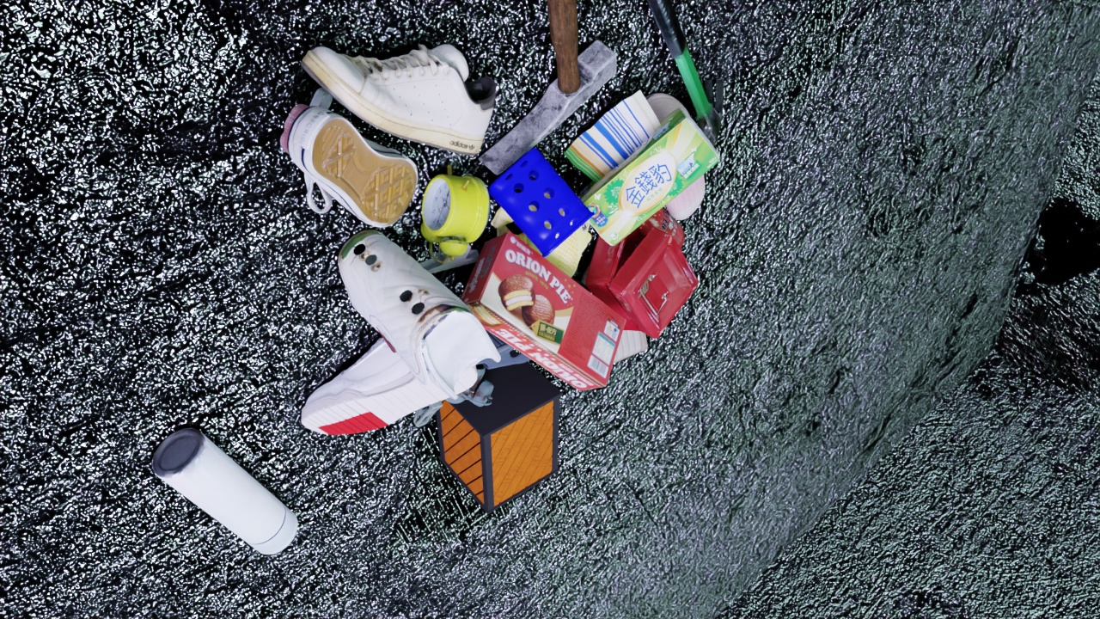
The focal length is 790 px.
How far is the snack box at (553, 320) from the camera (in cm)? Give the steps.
Edges: (475, 263), (611, 368)
Actual size across the view ≈ 23.7 cm
Size in the image = √((611 - 475)² + (368 - 263)²) = 172 px
Depth = focal length · actual size / size in the image = 790 · 23.7 / 172 = 108.9 cm
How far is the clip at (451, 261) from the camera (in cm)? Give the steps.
Edges: (420, 263), (477, 252)
Actual size across the view ≈ 7.8 cm
Size in the image = √((477 - 420)² + (263 - 252)²) = 58 px
Depth = focal length · actual size / size in the image = 790 · 7.8 / 58 = 106.2 cm
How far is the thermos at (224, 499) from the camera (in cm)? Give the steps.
Edges: (161, 442), (292, 541)
Actual size across the view ≈ 20.6 cm
Size in the image = √((292 - 161)² + (541 - 442)²) = 164 px
Depth = focal length · actual size / size in the image = 790 · 20.6 / 164 = 99.2 cm
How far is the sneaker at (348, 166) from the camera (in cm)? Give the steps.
Edges: (284, 122), (401, 216)
Actual size across the view ≈ 16.0 cm
Size in the image = √((401 - 284)² + (216 - 122)²) = 150 px
Depth = focal length · actual size / size in the image = 790 · 16.0 / 150 = 84.3 cm
